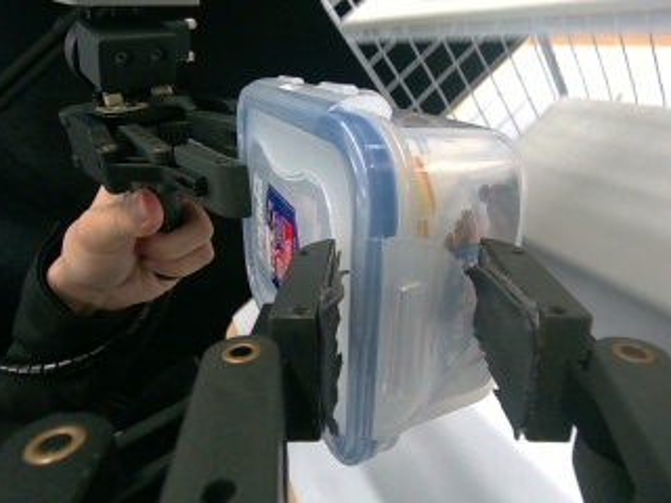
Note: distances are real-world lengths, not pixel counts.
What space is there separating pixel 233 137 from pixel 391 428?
177 mm

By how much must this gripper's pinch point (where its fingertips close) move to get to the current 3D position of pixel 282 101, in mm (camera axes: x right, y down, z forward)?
(-35, -58, 48)

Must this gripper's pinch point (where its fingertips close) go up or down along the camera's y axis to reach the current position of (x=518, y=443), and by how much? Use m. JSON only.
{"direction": "down", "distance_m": 0.110}

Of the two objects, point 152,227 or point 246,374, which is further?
point 152,227

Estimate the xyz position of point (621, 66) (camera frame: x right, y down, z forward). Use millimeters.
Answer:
(271, -176, 410)

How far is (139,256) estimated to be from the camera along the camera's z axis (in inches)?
11.58

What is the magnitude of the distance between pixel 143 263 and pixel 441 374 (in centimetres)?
23.6

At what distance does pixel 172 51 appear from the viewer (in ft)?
0.813

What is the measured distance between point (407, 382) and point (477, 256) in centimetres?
3.5

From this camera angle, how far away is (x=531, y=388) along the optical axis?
7.3cm

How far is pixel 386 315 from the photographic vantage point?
9.7cm

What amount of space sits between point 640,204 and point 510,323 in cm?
28.3

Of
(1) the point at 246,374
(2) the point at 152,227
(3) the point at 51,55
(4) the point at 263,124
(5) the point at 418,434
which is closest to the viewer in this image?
(1) the point at 246,374

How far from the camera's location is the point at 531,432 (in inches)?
2.95

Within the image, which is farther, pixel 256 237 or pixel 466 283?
pixel 256 237

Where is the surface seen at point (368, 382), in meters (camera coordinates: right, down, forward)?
(0.007, 0.029, 0.100)

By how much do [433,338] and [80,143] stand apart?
0.204m

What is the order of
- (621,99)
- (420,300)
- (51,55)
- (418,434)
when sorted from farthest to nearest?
(51,55) → (621,99) → (418,434) → (420,300)

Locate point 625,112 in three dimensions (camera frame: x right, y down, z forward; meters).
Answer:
(0.240, -0.115, 0.357)

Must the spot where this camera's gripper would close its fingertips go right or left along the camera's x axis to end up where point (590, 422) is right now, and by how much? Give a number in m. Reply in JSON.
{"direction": "right", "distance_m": 0.021}

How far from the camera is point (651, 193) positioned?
29.6cm

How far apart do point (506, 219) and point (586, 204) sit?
0.824 ft

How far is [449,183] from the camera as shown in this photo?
10.2cm

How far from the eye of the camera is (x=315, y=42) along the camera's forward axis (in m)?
1.146

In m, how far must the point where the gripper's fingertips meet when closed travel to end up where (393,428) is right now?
0.039

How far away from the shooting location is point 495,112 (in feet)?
1.606
